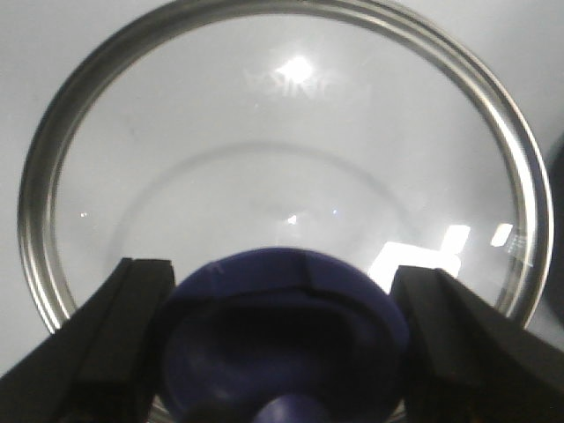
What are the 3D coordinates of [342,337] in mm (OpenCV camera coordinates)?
(11, 28, 84)

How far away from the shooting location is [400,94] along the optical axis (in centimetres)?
20.3

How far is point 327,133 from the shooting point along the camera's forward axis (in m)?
0.206

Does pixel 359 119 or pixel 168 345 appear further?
pixel 359 119

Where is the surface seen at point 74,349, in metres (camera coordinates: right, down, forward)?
(-0.036, 0.027, 0.076)

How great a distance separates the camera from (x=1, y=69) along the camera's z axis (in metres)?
0.194

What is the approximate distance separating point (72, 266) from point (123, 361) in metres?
0.156

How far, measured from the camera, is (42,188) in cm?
15.3

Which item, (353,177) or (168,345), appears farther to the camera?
(353,177)

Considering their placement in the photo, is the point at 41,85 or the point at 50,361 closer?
the point at 50,361

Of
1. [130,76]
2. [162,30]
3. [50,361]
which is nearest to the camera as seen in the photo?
[50,361]

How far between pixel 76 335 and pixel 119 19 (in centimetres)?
15.3

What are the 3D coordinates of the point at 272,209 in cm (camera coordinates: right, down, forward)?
(-0.5, 0.9, 21.3)

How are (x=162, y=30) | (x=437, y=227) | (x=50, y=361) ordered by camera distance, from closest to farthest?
(x=50, y=361), (x=162, y=30), (x=437, y=227)

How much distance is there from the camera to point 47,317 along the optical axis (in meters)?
0.152

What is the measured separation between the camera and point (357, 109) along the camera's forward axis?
0.203 meters

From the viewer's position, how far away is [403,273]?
105 mm

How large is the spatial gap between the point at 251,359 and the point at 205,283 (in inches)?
0.69

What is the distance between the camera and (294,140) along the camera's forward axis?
206 millimetres

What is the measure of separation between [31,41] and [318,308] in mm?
183

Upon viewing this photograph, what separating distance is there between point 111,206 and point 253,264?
147 millimetres

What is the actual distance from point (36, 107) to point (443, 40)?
17.5cm

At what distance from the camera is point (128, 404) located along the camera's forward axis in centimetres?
7.3
